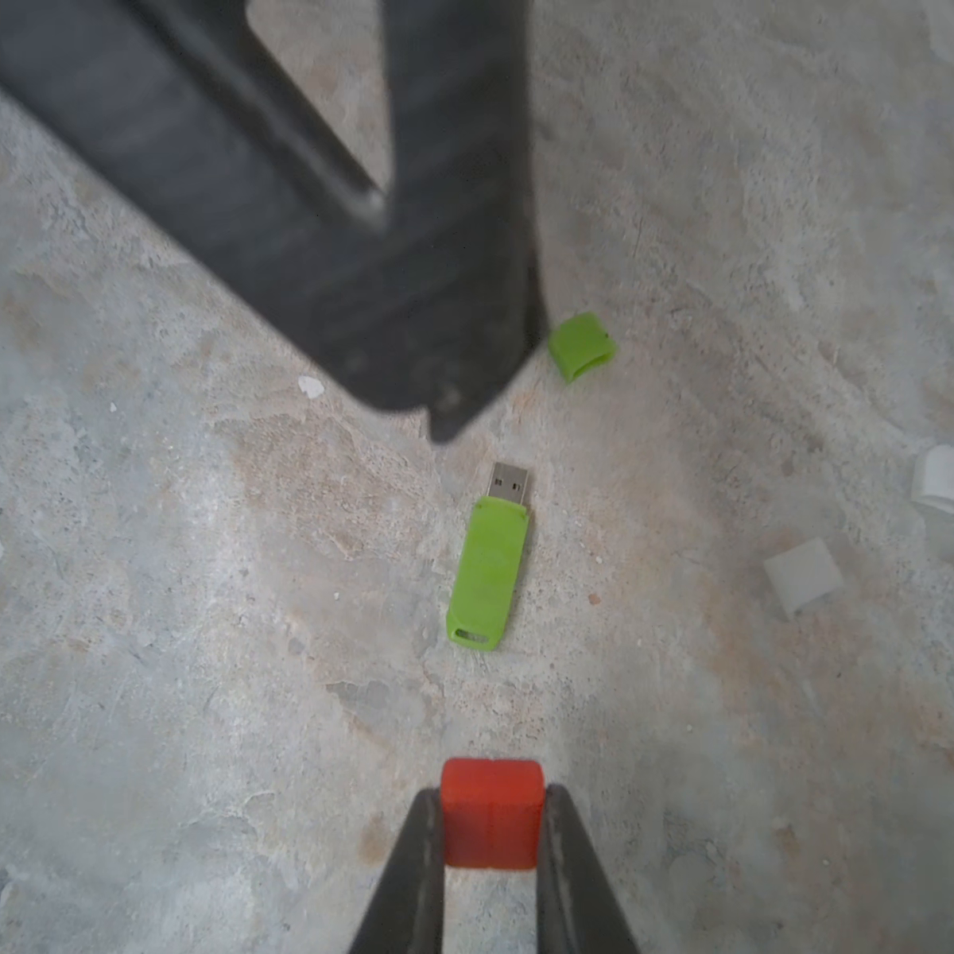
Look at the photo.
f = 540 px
[INFO] true width of the green usb drive (centimeters): 1.8
[INFO] camera depth of the loose green cover at [579, 347] (centimeters): 18.9
[INFO] the green usb drive length (centimeters): 5.8
[INFO] range to the green usb drive (centimeters): 16.9
[INFO] breadth of the small red usb drive cover at [491, 812] (centimeters): 1.5
